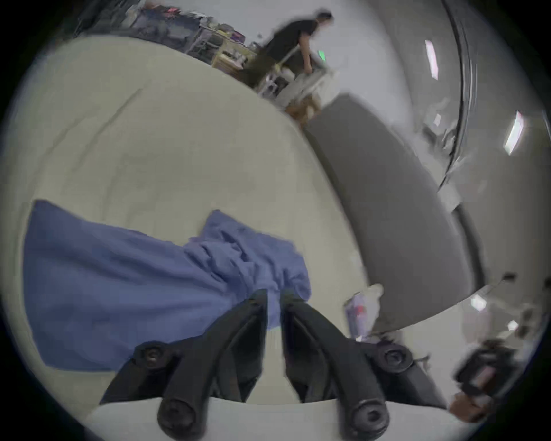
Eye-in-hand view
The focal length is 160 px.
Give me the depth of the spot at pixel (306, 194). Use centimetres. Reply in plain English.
The spot at pixel (306, 194) is at a depth of 59.7 cm.
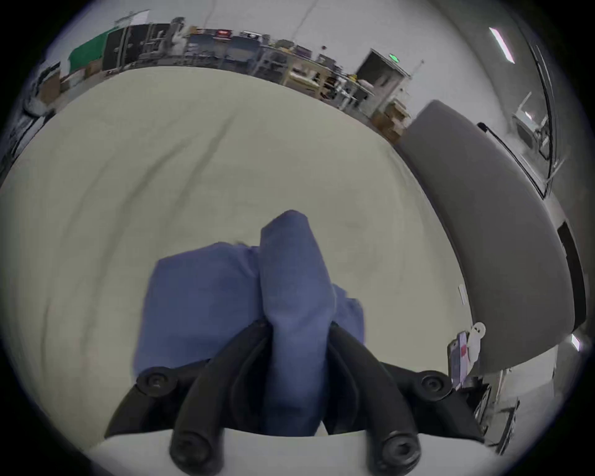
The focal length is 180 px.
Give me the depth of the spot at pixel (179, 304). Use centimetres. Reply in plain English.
The spot at pixel (179, 304) is at a depth of 11.6 cm.
